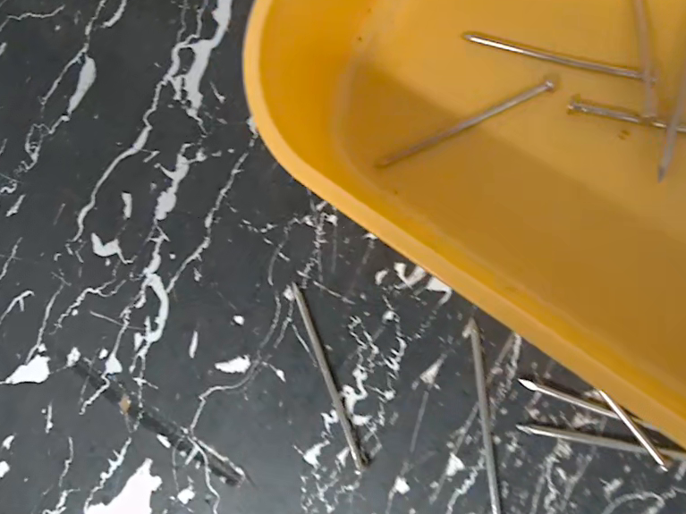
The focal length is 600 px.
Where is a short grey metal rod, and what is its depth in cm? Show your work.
Position in the image: (550, 82)
Edge pixels: (377, 167), (556, 81)
Apparent span = sqrt((556 - 377)^2 + (167 - 81)^2) = 199 px
Physical span ≈ 7.7 cm
Depth = focal length * physical span / apparent span = 600 * 7.7 / 199 = 23.2 cm
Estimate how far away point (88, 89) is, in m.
0.296
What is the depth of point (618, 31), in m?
0.235
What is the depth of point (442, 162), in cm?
24.2
